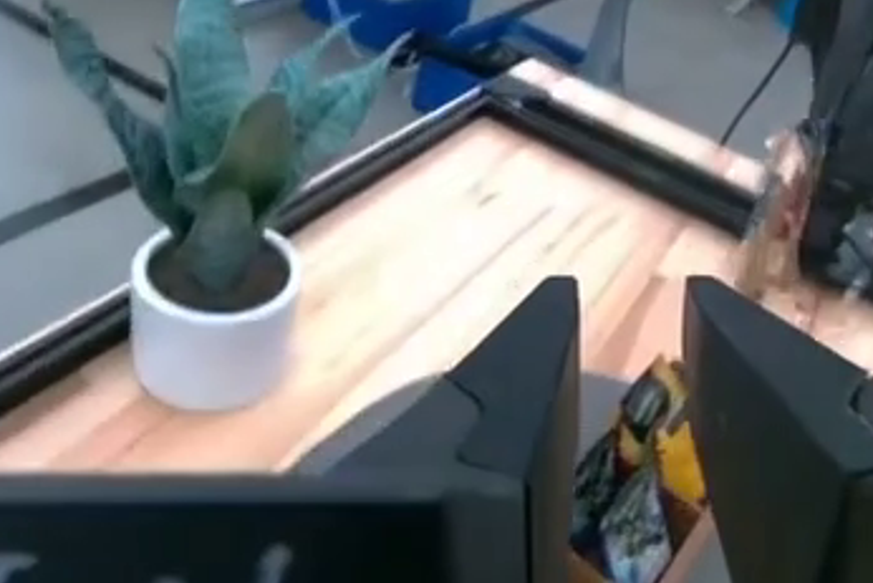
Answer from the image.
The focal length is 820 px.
In the approach direction, what's the distance between the fingertips and the plant pot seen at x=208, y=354? About 0.297 meters
Give me the side offset to the plant pot, measured from the fingertips. Left: 0.208 meters
left or right of the jaws: the white-potted plant Left
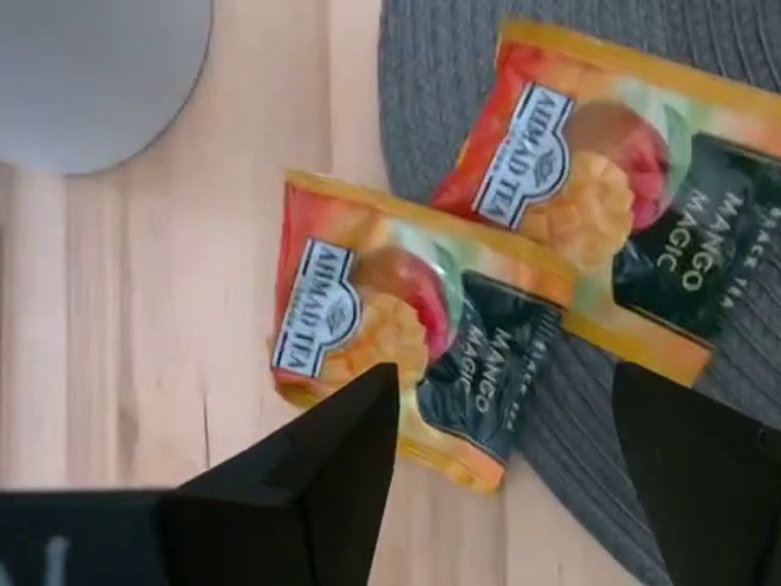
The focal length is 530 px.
In the approach direction, what's the distance between the fingertips and the orange-yellow tea sachet seen at x=418, y=290? About 0.018 meters
Give me the side offset to the orange-yellow tea sachet seen at x=418, y=290, measured from the fingertips. Left: 0.020 meters
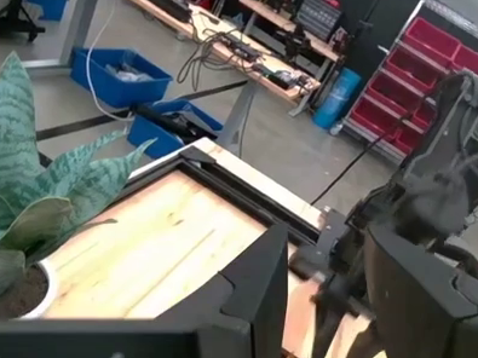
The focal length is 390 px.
In the approach direction, what's the distance between the fingertips and the white-potted green plant? About 0.169 meters
Give me the side offset to the white-potted green plant, measured from the fingertips. Left: 0.233 meters
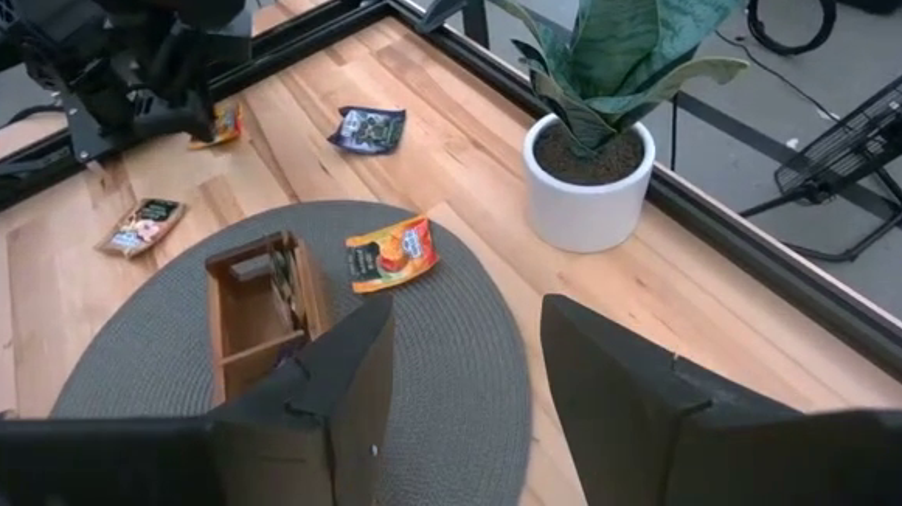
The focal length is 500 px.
In the approach direction, what's the distance between the fingertips and the white pot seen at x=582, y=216? About 0.256 meters
Give me the side offset to the white pot, measured from the fingertips. Right: 0.105 meters
